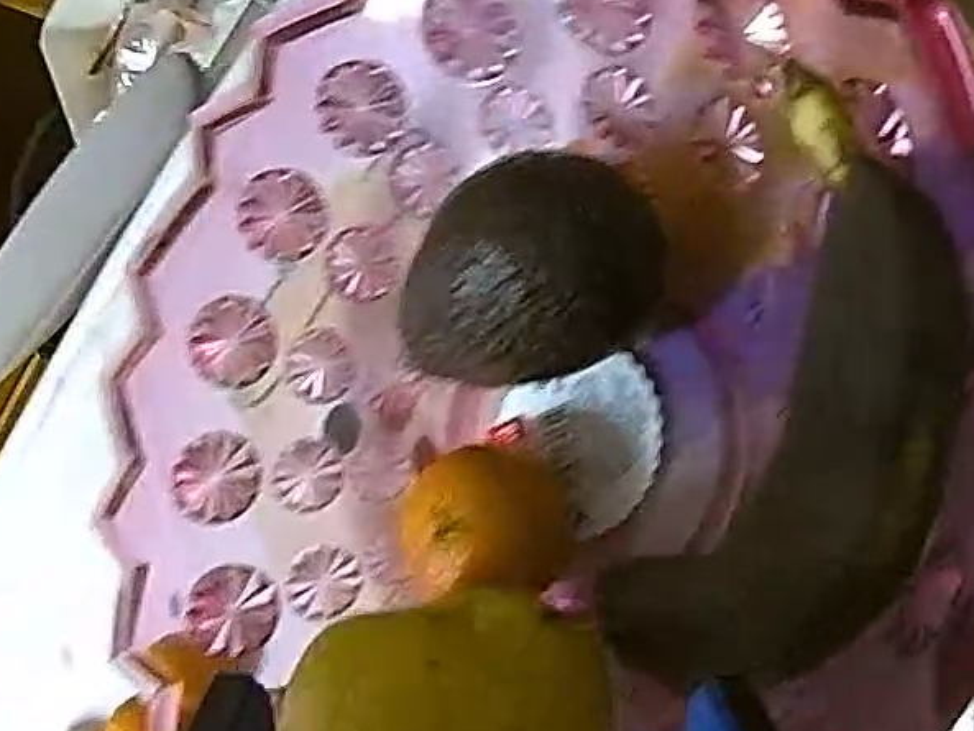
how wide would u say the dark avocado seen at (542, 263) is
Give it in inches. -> 2.5 inches
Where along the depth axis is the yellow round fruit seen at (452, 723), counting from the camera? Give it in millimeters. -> 187 millimeters
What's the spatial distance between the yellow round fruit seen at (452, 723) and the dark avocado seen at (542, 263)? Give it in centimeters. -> 10.4 centimeters
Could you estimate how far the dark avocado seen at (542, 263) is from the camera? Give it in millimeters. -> 228 millimeters
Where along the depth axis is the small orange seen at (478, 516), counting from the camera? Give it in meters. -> 0.246 meters
